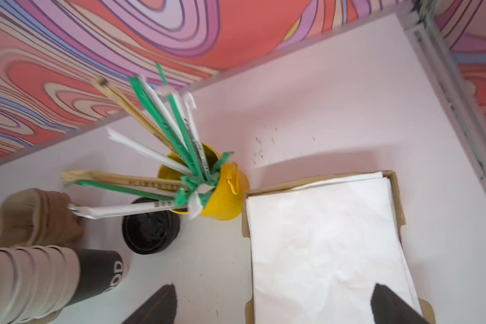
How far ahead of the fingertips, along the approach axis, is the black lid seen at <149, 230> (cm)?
23.6cm forward.
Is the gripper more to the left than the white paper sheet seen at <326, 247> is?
yes
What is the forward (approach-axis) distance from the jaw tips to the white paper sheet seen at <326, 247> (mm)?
Approx. 160mm.
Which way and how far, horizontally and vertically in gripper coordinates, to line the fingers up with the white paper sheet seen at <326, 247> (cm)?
Move 7.2cm right and 12.5cm down.
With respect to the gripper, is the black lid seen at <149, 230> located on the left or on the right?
I'm going with left.
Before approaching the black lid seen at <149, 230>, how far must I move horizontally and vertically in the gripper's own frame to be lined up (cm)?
It's 22.4cm left and 16.2cm down.
